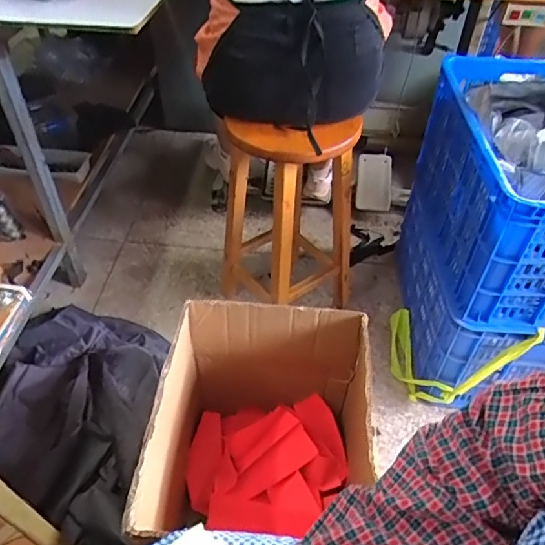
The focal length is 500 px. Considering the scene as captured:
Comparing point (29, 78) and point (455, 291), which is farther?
point (29, 78)

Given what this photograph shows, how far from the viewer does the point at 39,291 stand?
144.6cm

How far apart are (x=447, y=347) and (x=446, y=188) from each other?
1.175 feet

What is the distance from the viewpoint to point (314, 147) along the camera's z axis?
95.1 cm

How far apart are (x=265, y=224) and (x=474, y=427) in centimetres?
132.7

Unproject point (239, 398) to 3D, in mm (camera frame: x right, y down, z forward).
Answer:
(-73, 276, 1088)

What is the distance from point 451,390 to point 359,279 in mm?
463

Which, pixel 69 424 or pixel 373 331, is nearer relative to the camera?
pixel 69 424

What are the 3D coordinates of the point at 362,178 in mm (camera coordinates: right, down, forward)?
(318, -332, 1757)

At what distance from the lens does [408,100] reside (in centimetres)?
208.2

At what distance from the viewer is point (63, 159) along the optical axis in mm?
1399

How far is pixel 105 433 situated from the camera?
1100 mm

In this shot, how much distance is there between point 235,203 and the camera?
4.116 ft

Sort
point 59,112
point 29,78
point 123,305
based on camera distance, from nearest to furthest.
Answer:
point 123,305, point 59,112, point 29,78

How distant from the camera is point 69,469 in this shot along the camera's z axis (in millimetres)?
1057

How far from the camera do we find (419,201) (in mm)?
1324

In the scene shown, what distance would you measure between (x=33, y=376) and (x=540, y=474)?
1108 mm

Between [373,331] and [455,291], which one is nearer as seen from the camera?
[455,291]

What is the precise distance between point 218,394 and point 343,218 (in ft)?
1.70

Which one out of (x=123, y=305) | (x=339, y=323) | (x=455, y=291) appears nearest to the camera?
(x=339, y=323)

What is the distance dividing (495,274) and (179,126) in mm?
1748

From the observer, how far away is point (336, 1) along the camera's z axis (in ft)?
2.73

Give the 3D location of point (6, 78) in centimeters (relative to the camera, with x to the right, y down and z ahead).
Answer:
(-55.7, -40.6, 104.0)
